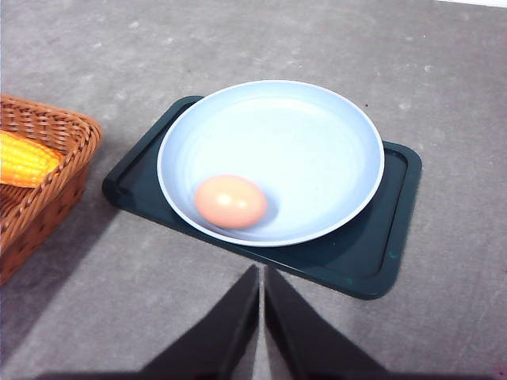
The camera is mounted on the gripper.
Question: Determine the physical width of the pinkish-brown egg at column 230, row 202. Report lengths in cm. No need to be exact.
Answer: Around 6 centimetres, I'd say.

Question: Between the blue plate at column 317, row 151 and the flat black tray at column 372, row 253, what's closest to the camera?
Answer: The flat black tray is nearer.

Question: What distance is there between the blue plate at column 317, row 151 and the wicker basket at column 47, row 131? Report lengths in cm. No need to be exact.
Answer: Straight line: 25 centimetres.

Question: Tell me how far into the scene the wicker basket at column 47, row 131 sits, measured from the camera. Report lengths in cm. No need to be exact.
Answer: 33 centimetres, roughly.

Question: I want to know how far the pinkish-brown egg at column 230, row 202 is from the camera. Report lengths in cm. No need to be exact.
Answer: Close to 27 centimetres.

